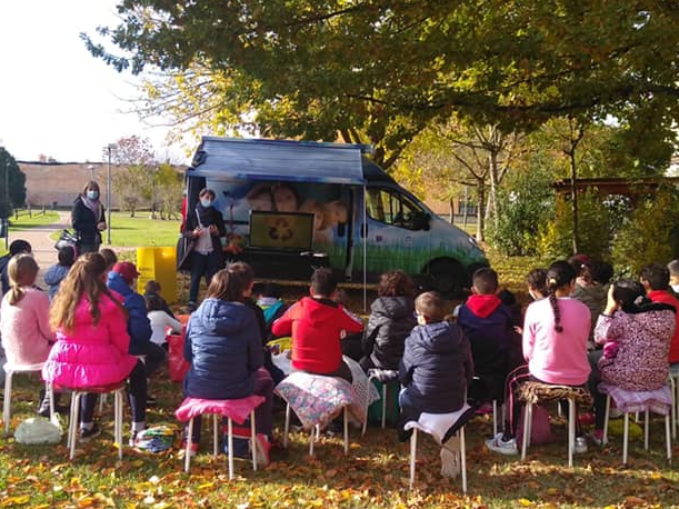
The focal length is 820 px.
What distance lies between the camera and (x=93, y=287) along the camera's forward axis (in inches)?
236

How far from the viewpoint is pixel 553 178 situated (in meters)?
27.6

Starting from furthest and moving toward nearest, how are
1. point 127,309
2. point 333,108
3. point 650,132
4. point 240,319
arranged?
point 650,132 → point 333,108 → point 127,309 → point 240,319

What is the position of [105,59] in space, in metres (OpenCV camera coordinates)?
(-2.97, -2.47, 10.36)

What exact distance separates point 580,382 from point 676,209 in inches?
496

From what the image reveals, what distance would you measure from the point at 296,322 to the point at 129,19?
547cm

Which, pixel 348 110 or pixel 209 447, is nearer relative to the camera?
pixel 209 447

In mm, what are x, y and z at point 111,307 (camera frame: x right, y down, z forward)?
(-1696, 393, 6088)

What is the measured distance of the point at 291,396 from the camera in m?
6.18

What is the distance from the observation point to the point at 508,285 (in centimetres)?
1832

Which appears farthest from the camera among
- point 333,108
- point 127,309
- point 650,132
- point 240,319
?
point 650,132

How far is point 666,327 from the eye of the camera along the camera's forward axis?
6.41 m

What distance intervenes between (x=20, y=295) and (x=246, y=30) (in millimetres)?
4278

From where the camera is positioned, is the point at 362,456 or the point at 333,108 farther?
the point at 333,108

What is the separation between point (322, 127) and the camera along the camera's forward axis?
10.8m

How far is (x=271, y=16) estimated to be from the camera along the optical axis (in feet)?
30.5

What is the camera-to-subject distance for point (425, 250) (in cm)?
1444

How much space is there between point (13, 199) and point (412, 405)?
2160 inches

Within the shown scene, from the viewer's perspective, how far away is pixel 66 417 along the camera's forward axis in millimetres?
7074

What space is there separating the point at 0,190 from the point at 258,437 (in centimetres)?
4751

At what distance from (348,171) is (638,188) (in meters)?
9.34

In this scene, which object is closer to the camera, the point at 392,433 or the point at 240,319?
the point at 240,319

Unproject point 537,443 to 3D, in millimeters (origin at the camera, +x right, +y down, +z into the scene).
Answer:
(1646, 1577, 6835)
